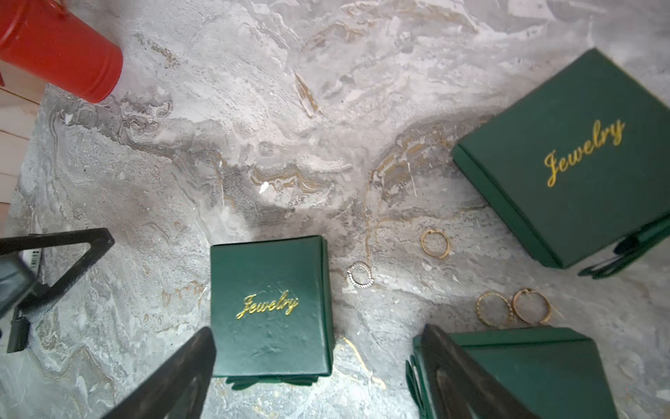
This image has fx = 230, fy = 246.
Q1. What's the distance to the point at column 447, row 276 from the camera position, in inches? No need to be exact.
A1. 7 inches

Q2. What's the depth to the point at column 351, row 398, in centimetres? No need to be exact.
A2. 18 centimetres

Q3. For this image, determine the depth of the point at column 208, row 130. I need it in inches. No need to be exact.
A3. 11 inches

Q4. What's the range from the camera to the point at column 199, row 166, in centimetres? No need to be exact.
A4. 27 centimetres

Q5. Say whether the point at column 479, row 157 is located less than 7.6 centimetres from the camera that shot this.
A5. No

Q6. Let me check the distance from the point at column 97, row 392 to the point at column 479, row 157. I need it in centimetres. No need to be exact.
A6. 43 centimetres

